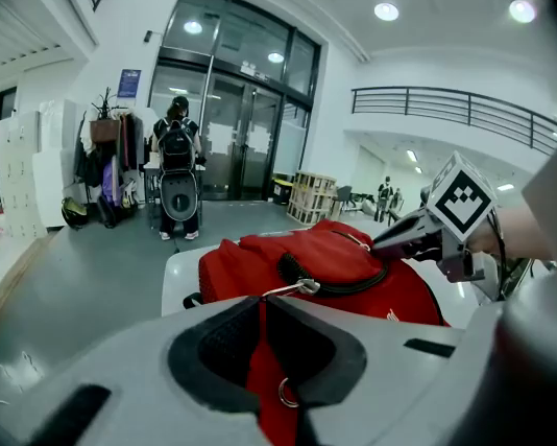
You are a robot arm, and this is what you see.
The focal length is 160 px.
From where this photo was taken, how far away is pixel (381, 123)? A rough figure will do. Reply in plain English.
=> I'd say 3.3 m.
So how much further back is pixel (343, 88) than pixel (206, 91), then? A rough figure will do. Reply in plain English.
=> Estimated 1.3 m.
Distance of pixel (297, 168) from the lens? A rough figure will do. Reply in plain English.
=> That's 4.0 m.
How far back from the lens is pixel (193, 219)? A rough figure will do. Reply in plain English.
=> Looks like 1.6 m.
Determine whether pixel (338, 168) is positioned at a distance of less than 5.8 m from the camera.
=> yes
Pixel (319, 120) is how far from the camera? A rough figure will do. Reply in plain English.
=> Approximately 3.4 m.
